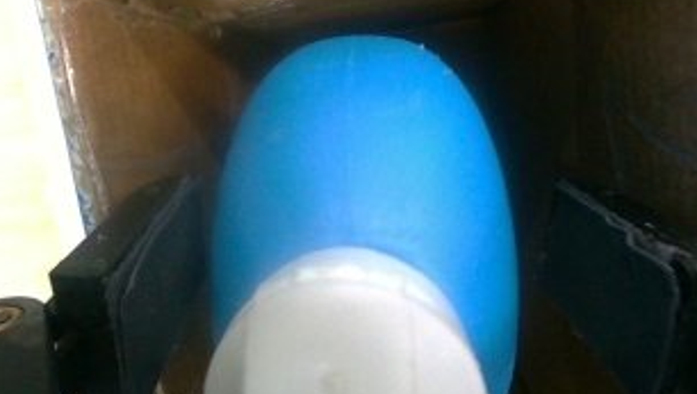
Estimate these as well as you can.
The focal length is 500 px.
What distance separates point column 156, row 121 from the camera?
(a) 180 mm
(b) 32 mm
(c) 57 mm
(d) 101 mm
(d)
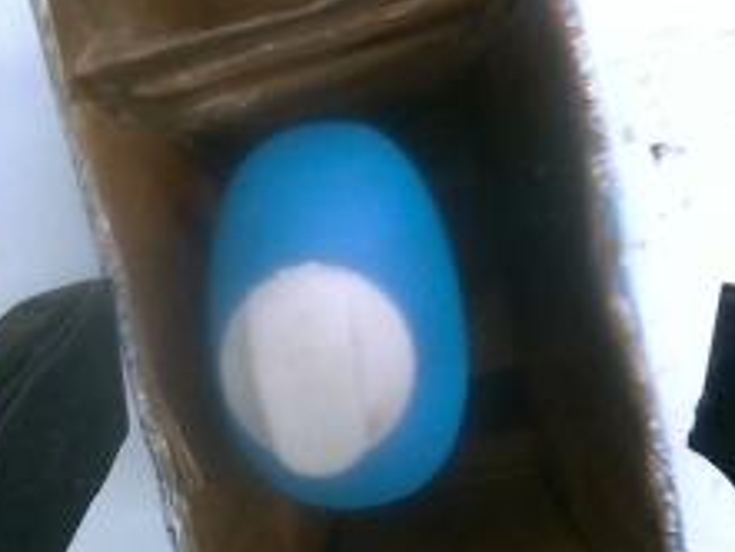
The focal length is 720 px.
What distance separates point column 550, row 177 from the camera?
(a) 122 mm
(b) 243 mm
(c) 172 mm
(c)
